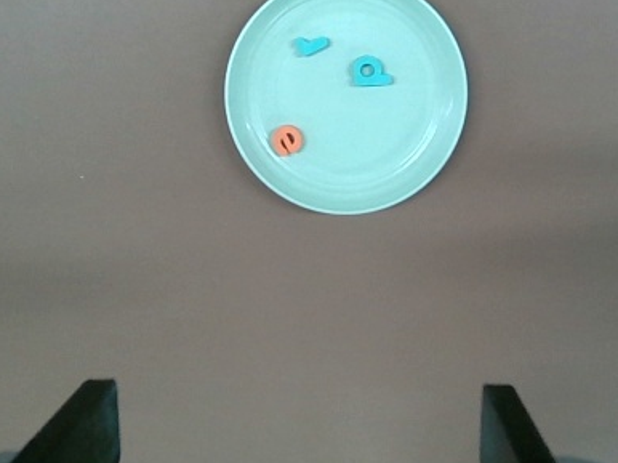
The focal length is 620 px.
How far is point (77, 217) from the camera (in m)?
0.55
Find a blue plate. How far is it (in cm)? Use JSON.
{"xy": [348, 61], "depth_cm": 51.8}
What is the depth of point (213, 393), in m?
0.59
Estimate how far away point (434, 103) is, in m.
0.52
